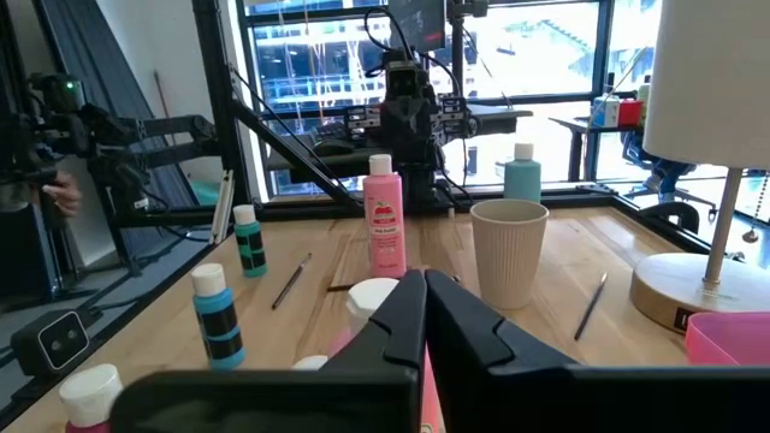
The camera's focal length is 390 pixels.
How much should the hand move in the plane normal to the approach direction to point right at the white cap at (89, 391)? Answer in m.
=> Left: 0.178 metres and down: 0.109 metres.
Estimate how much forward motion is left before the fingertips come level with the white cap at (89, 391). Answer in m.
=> 0.069 metres.
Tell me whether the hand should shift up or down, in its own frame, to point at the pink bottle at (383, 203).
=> Down.
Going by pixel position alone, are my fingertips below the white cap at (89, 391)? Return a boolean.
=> False.
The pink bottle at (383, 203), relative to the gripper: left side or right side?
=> Left.
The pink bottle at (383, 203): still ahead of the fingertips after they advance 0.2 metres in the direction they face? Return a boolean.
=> True
